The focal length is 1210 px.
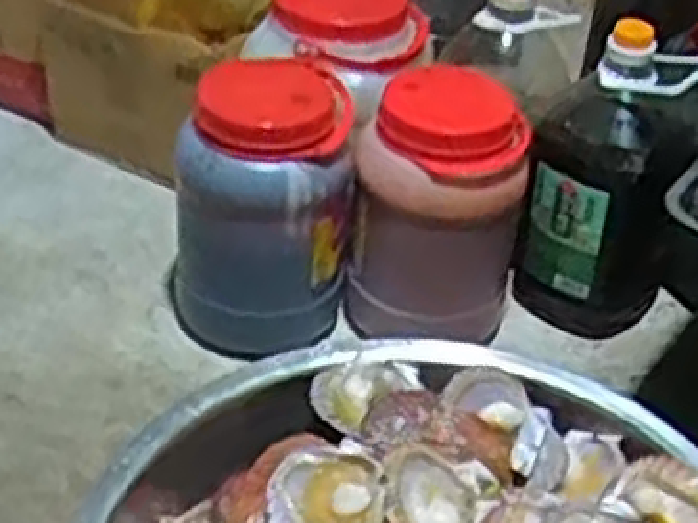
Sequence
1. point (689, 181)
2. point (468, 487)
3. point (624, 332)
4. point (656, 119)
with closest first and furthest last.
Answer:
point (468, 487)
point (689, 181)
point (656, 119)
point (624, 332)

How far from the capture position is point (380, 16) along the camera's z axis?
4.408ft

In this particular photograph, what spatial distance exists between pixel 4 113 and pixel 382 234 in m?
0.659

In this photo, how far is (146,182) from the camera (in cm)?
156.0

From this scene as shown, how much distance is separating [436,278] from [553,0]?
371 millimetres

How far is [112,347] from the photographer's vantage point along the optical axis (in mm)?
1313

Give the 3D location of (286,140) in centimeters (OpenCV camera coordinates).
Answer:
(-6.0, -11.6, 118.9)

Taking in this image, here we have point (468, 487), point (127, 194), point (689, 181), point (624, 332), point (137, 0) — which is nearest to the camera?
point (468, 487)

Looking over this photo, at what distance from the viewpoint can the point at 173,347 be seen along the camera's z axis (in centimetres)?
131.7

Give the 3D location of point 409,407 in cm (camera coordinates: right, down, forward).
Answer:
(3.7, 8.9, 73.5)

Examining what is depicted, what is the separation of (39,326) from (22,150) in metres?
0.394

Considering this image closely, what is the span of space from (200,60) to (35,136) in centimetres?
32.4

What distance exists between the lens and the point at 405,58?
4.521 feet

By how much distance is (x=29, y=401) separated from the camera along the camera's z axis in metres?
1.236

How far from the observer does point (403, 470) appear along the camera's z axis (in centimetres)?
69.0

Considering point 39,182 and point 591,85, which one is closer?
point 591,85

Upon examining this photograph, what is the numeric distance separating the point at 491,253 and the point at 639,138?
0.217m

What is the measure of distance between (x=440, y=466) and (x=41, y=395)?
2.149 feet

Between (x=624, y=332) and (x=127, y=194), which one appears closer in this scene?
(x=624, y=332)

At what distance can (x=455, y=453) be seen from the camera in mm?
713

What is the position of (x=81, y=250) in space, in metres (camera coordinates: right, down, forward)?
(-0.313, -0.013, 1.440)

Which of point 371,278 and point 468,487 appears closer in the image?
point 468,487

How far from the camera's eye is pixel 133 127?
1.574 metres
